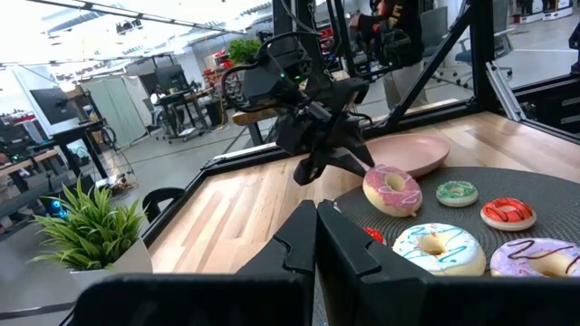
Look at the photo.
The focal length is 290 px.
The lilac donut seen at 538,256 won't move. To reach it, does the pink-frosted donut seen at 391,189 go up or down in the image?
Down
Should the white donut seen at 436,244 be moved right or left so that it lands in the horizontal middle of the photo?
Left
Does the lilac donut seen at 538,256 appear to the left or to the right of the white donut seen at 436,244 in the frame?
Right
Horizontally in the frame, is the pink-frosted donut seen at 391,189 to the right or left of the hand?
Right
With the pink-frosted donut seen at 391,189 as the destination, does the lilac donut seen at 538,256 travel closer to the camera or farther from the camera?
Farther
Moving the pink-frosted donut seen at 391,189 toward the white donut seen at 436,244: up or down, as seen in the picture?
Down
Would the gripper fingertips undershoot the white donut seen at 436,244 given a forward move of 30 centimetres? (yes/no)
No
